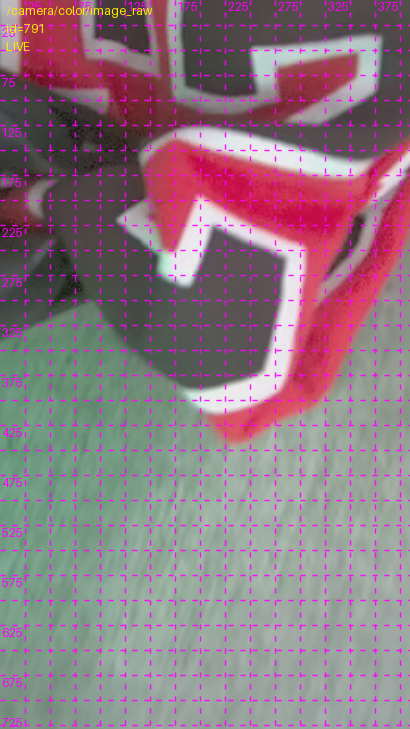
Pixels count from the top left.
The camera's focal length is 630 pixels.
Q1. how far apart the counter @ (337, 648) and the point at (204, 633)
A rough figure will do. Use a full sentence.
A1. The Euclidean distance from the counter @ (337, 648) to the point at (204, 633) measures 2cm.

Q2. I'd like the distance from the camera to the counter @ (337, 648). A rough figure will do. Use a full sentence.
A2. The z-distance from the camera to the counter @ (337, 648) is 11cm.

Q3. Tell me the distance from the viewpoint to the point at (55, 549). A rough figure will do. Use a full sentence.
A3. From the viewpoint of this photo, the point at (55, 549) is 11cm away.

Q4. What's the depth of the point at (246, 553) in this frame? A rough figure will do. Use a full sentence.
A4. From where the picture was taken, the point at (246, 553) is about 11cm away.

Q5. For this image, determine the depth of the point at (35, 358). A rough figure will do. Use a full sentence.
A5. The point at (35, 358) lies at roughly 10cm from the camera.

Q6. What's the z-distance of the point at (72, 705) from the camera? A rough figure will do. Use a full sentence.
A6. The point at (72, 705) is at a depth of 11cm.

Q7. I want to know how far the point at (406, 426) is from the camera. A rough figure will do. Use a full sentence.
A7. From the lens, the point at (406, 426) is about 10cm away.

